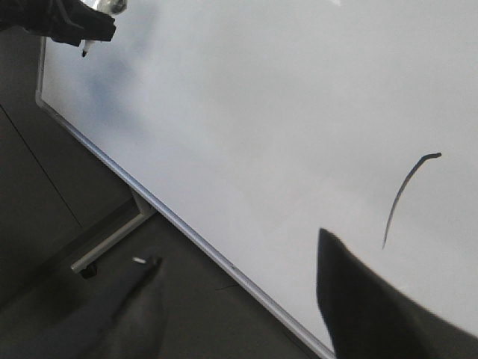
<question>How far does the arm still need to advance before the fingertips are even with the whiteboard at (269, 123)?
[A] 46 cm
[B] 66 cm
[C] 33 cm
[D] 23 cm</question>
<answer>[C]</answer>
<question>Find the left/right offset of the whiteboard at (269, 123) relative to the tips of the gripper.
[A] 3 cm left
[B] 3 cm right</question>
<answer>[B]</answer>
